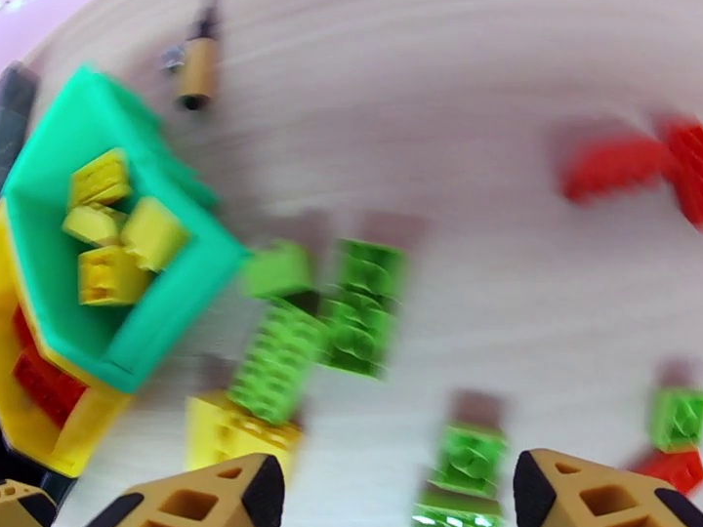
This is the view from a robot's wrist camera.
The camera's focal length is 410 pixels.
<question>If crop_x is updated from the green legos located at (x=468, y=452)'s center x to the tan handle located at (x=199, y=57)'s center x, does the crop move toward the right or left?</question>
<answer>left</answer>
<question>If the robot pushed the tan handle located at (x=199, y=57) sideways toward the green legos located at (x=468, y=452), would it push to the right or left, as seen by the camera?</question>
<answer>right</answer>
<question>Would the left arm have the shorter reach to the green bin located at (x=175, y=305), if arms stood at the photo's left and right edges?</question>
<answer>yes</answer>
